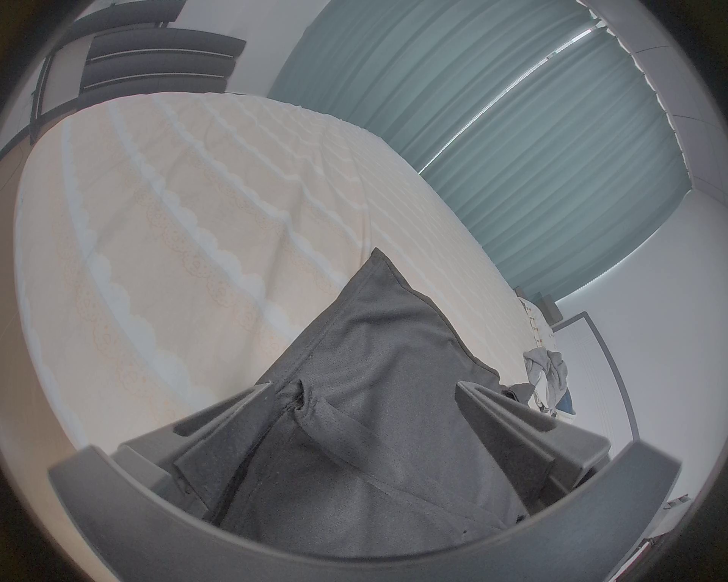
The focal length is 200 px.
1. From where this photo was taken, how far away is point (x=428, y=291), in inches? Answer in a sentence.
Point (x=428, y=291) lies at roughly 12.1 inches from the camera.
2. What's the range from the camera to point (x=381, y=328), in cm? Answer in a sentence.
From the lens, point (x=381, y=328) is about 19.1 centimetres away.
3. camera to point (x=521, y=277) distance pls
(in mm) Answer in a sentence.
Along the camera's viewing axis, point (x=521, y=277) is 1502 millimetres out.
